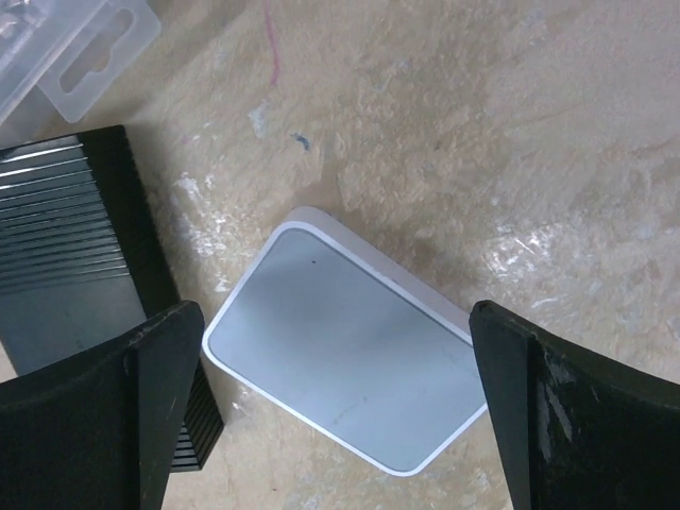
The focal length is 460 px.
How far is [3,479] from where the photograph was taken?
2.38 inches

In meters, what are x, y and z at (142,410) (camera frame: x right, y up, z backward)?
(-0.044, -0.035, -0.101)

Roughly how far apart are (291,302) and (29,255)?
0.314ft

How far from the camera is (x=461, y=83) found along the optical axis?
15.7 cm

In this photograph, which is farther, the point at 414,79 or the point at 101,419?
the point at 414,79

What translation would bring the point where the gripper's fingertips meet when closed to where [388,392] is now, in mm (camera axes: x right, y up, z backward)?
(20, -24, -27)

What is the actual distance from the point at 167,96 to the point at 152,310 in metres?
0.08

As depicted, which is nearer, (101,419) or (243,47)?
(101,419)

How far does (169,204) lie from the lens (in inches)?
7.14

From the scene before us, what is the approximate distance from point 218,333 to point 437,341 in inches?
3.20

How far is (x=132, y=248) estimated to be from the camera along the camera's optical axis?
16.7 centimetres

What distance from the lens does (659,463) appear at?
0.196 feet

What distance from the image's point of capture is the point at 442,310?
16.7 centimetres

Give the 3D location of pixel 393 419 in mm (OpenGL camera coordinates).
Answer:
(21, -64, -178)

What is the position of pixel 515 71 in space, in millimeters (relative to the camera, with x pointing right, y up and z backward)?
(59, 61, -154)

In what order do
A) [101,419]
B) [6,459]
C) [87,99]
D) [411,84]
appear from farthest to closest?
[411,84]
[87,99]
[101,419]
[6,459]

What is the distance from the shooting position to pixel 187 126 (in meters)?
0.17

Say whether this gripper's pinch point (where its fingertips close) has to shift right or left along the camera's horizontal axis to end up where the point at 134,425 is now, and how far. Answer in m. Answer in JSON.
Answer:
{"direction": "left", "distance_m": 0.043}

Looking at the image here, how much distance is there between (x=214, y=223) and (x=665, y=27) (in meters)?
0.17

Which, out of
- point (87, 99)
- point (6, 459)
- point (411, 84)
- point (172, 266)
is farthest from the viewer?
point (172, 266)

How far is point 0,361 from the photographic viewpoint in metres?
0.21

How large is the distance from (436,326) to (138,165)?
0.13 metres

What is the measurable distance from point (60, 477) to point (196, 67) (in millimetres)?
137

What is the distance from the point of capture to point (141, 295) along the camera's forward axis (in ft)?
0.55

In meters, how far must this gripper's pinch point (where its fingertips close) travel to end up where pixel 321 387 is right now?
0.04

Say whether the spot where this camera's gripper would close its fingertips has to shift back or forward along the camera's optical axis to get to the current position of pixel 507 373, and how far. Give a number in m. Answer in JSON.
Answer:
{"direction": "back", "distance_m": 0.033}

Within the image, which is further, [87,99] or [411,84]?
[411,84]
